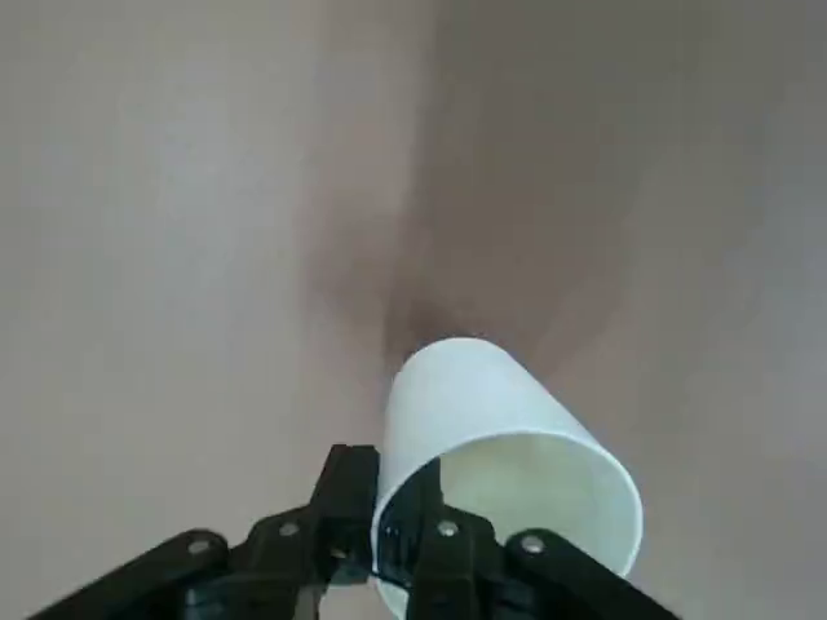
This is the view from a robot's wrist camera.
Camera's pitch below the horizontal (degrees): 67°
